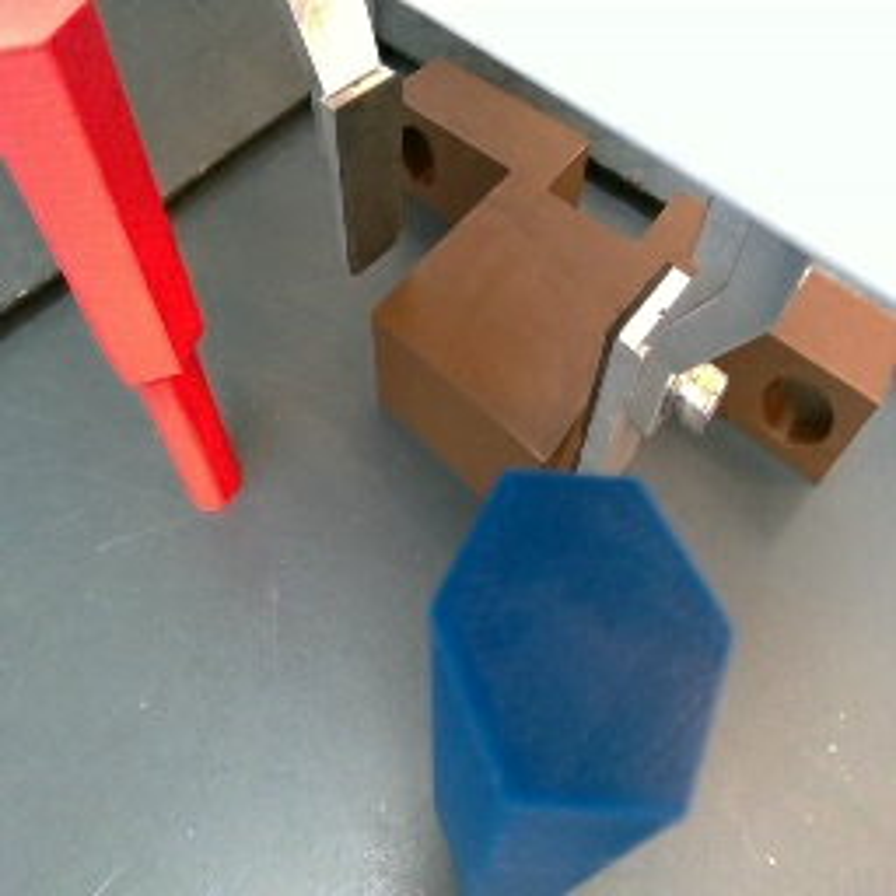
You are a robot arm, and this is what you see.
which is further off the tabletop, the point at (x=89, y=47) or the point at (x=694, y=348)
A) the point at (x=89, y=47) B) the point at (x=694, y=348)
A
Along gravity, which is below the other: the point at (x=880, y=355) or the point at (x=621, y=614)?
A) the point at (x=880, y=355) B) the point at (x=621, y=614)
A
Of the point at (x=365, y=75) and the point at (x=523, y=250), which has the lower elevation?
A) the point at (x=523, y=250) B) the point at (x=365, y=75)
A
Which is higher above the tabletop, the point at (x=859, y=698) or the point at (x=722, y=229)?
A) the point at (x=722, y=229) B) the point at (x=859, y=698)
A
